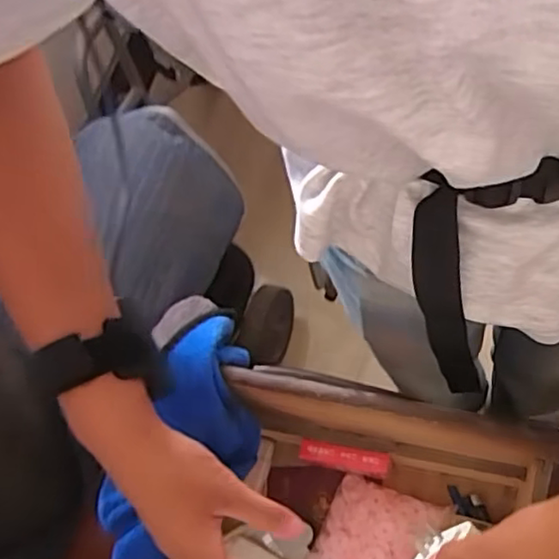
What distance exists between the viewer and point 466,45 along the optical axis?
201 mm

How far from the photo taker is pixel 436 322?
43.6 centimetres

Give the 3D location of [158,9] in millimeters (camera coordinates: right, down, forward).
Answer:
(-40, -100, 282)

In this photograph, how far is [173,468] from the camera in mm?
388

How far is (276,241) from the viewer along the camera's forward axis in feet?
5.037

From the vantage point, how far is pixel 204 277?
1.099m

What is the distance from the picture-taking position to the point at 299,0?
21.4cm

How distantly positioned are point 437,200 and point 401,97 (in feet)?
0.429

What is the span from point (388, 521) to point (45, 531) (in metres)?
0.495

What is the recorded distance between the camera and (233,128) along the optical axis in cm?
154.9

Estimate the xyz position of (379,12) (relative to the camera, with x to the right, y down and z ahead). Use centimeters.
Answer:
(3.6, -8.6, 22.4)

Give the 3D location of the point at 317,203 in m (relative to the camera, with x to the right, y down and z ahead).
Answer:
(0.029, -0.044, 0.415)

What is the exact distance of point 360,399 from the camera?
0.488 m

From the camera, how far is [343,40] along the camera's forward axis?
0.733ft

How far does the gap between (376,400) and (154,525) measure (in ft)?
0.610
